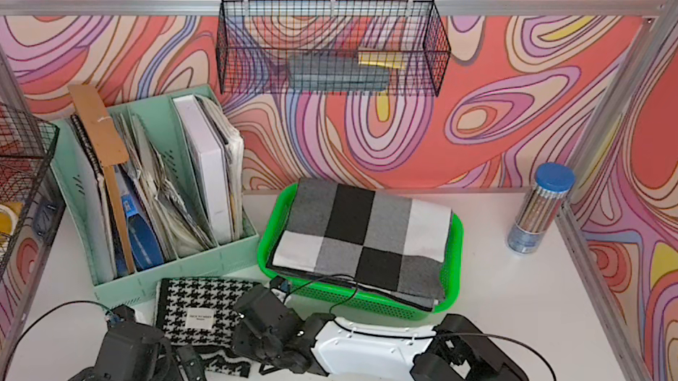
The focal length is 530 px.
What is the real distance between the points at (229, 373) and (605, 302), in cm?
77.5
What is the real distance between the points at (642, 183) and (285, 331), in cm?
75.6
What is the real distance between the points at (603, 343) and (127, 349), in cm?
87.5
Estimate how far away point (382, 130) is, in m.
1.144
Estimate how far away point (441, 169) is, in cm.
122.2
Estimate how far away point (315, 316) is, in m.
0.752
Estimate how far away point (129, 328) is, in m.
0.592
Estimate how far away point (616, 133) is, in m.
1.085
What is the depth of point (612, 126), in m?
1.089
